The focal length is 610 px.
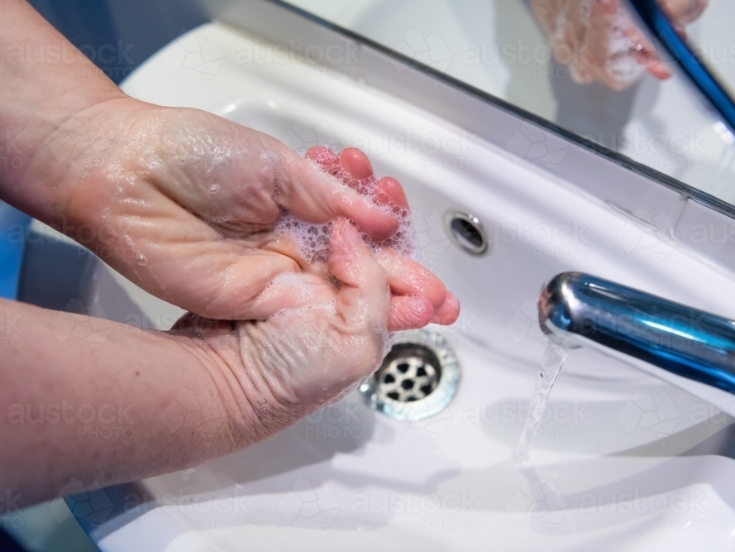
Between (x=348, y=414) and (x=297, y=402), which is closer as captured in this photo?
(x=297, y=402)

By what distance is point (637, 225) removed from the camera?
0.42 metres

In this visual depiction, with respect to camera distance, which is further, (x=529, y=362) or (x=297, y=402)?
(x=529, y=362)

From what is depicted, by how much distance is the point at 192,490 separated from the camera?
15.0 inches

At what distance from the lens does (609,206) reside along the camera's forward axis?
1.41 ft

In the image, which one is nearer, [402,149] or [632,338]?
[632,338]

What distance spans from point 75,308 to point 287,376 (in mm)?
166

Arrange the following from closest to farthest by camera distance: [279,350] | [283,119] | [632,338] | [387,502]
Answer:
[632,338] → [279,350] → [387,502] → [283,119]

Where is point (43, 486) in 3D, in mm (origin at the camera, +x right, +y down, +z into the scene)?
(-156, 101, 296)

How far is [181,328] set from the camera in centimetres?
39

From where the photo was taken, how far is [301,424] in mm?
462

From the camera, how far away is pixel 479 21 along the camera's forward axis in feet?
1.59

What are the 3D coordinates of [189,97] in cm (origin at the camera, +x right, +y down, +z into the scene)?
(-14, -14, 50)

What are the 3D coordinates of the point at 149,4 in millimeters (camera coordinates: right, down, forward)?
(-213, -265, 598)

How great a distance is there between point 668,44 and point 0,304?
0.43 metres

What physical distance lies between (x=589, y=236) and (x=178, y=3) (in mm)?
410

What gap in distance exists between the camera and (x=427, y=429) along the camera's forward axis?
47 cm

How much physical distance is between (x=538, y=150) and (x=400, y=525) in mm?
278

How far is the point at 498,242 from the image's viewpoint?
448mm

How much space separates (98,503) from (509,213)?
316mm

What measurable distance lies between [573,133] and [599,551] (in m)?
0.27

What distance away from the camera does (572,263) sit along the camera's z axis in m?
0.42

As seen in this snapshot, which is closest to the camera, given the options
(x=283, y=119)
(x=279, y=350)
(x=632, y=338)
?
(x=632, y=338)
